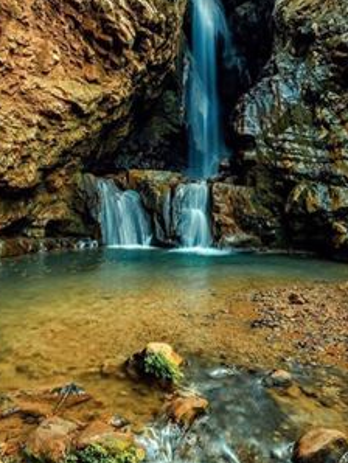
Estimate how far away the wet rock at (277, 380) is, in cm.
352.7
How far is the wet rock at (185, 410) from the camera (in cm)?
308.4
